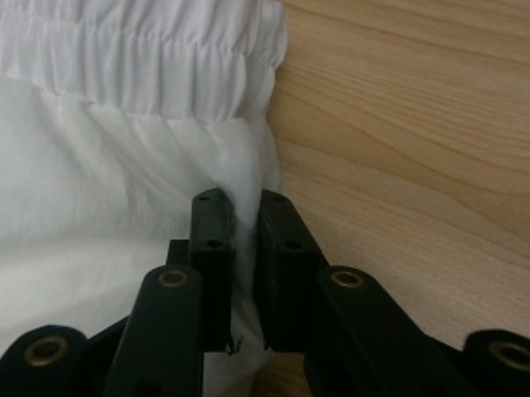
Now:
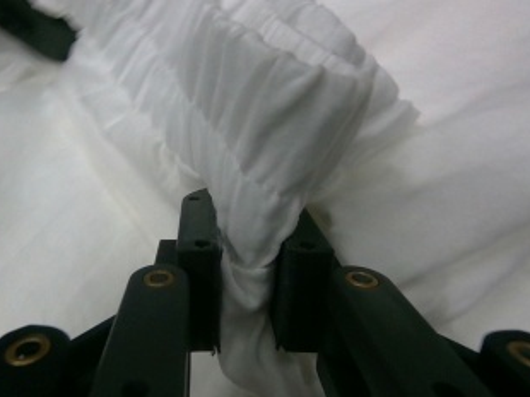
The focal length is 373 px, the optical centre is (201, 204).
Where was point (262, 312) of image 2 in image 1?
moved
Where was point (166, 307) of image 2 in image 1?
on the gripper
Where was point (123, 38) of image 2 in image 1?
out of view
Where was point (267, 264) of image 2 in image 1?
moved
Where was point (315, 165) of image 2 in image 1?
moved
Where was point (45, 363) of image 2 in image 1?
on the gripper
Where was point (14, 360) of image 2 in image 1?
on the gripper
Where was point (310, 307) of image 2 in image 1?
on the gripper
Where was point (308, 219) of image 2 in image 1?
on the gripper
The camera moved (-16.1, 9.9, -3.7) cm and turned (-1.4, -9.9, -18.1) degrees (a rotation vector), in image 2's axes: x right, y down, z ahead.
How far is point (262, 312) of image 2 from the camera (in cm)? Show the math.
Same point in image 1: it moved, so can't triangulate
Depth by eye: about 8.7 cm
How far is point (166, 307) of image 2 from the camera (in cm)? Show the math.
Same point in image 1: it moves with the camera, so can't triangulate
Depth by eye: about 6.3 cm
